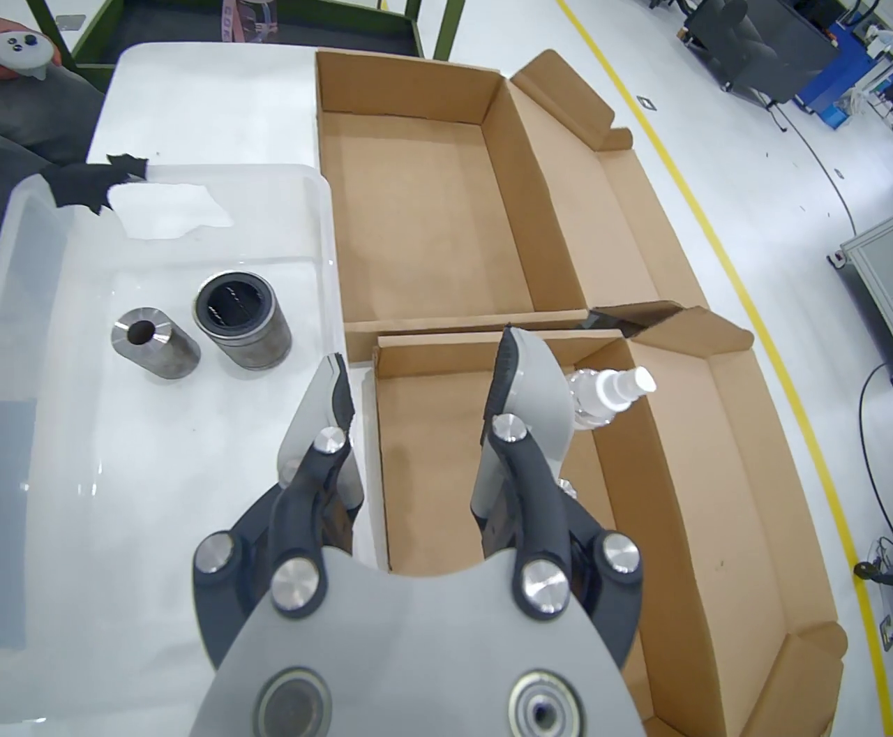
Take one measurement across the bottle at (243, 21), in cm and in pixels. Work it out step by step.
Physical span ≈ 10.7 cm
Opposite edges: (221, 21), (277, 21)
Apparent span = 277 - 221 = 56 px
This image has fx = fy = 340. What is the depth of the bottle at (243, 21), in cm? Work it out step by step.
Depth = focal length × physical span / apparent span = 340 × 10.7 / 56 = 65.0 cm
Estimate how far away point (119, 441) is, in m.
0.237
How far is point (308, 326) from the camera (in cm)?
29.7
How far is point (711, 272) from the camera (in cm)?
146.3
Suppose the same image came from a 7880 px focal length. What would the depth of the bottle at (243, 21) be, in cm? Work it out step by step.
Depth = focal length × physical span / apparent span = 7880 × 10.7 / 56 = 1505.6 cm
